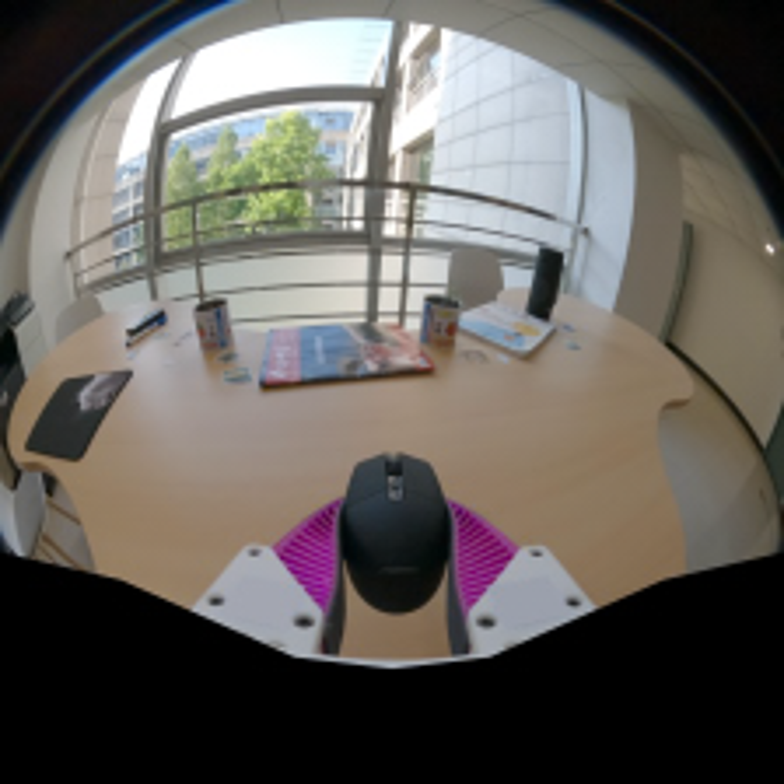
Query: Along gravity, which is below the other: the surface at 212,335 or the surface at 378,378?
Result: The surface at 378,378
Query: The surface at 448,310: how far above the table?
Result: 2.9 inches
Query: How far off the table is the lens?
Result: 10.2 inches
